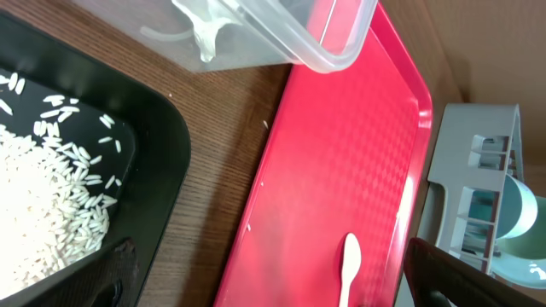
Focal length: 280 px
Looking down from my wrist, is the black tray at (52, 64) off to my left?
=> Yes.
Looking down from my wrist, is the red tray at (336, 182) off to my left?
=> No.
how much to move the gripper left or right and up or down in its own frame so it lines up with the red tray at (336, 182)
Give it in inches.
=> 2.5 in to the right; 2.9 in down.
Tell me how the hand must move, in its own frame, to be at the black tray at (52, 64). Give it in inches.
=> 3.2 in to the left; 2.3 in up; 1.4 in forward.
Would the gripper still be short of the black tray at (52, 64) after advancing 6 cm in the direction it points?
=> No.
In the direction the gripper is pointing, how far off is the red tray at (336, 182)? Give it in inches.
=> 6.4 in.
